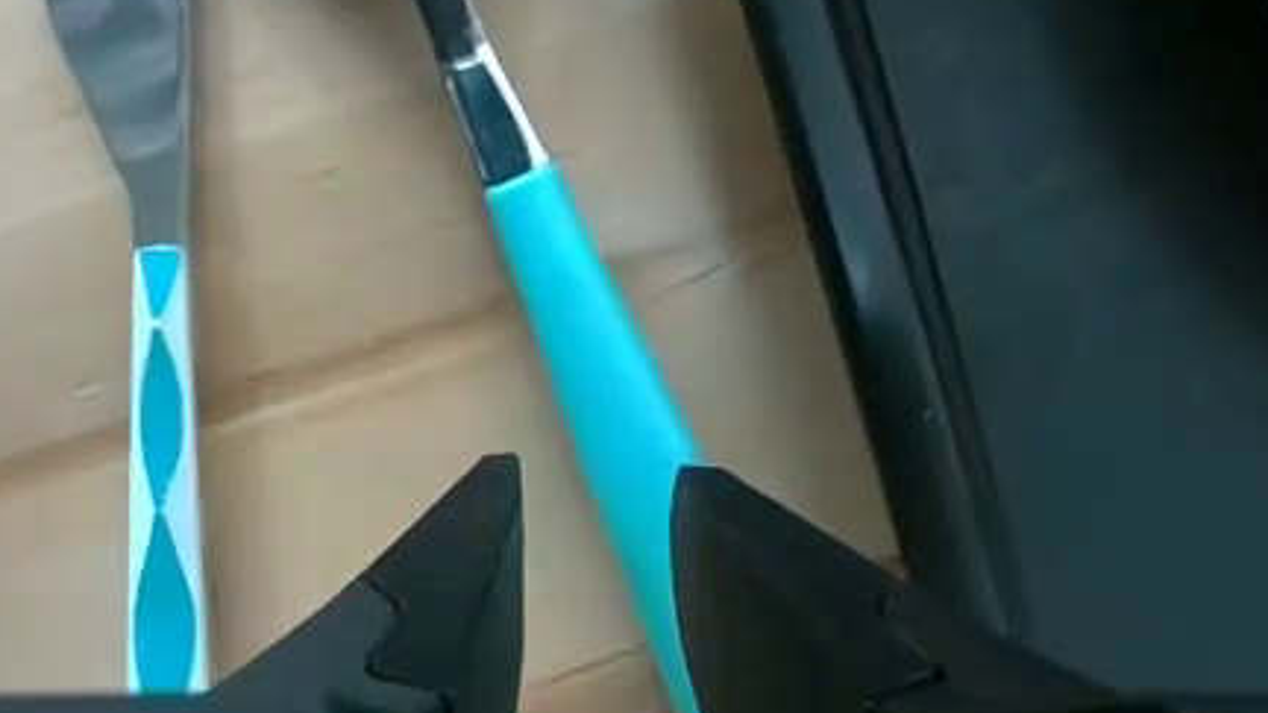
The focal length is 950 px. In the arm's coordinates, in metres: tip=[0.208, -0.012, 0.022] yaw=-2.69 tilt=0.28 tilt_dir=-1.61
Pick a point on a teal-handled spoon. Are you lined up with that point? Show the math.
Teal-handled spoon: at (576, 353)
Going straight down, the gripper lands at: (570, 458)
Gap right in the image ≈ 0.001 m
Gap up in the image ≈ 0.014 m
Image right, in the arm's axes = (cos(yaw), sin(yaw)) = (cos(-2.69), sin(-2.69)) = (-0.900, -0.436)
Image up, in the arm's axes = (-sin(yaw), cos(yaw)) = (0.436, -0.900)
Move = gap right × image right + gap up × image up = 0.001 × (-0.900, -0.436) + 0.014 × (0.436, -0.900) = (0.005, -0.013) m
Target = tip + move = (0.208, -0.012) + (0.005, -0.013) = (0.213, -0.025) m
Distance to move = √(0.005² + (-0.013)²) = 0.014 m
Lined up (within 0.02 m)? 0.014 < 0.02, so yes
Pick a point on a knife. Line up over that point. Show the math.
Knife: at (154, 236)
Going straight down, the gripper lands at: (570, 458)
Gap right in the image ≈ -0.054 m
Gap up in the image ≈ 0.030 m
Image right, in the arm's axes = (cos(yaw), sin(yaw)) = (cos(-2.69), sin(-2.69)) = (-0.900, -0.436)
Image up, in the arm's axes = (-sin(yaw), cos(yaw)) = (0.436, -0.900)
Move = gap right × image right + gap up × image up = -0.054 × (-0.900, -0.436) + 0.030 × (0.436, -0.900) = (0.062, -0.003) m
Target = tip + move = (0.208, -0.012) + (0.062, -0.003) = (0.270, -0.015) m
Distance to move = √(0.062² + (-0.003)²) = 0.062 m
Already lined up (within 0.02 m)? 0.062 ≥ 0.02, so no
